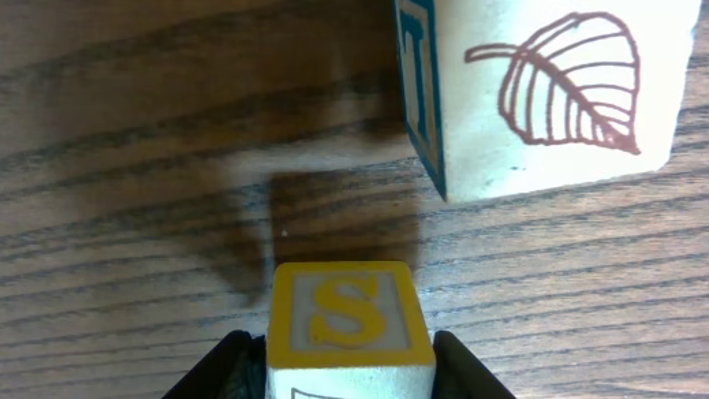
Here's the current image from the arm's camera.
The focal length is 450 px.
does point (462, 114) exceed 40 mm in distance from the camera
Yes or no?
Yes.
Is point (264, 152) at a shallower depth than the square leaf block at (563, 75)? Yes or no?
No.
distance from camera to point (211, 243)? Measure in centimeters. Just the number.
9.7
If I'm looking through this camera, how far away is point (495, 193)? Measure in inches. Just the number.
2.4
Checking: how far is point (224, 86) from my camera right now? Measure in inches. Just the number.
3.2
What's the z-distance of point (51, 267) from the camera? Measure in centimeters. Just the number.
9.7
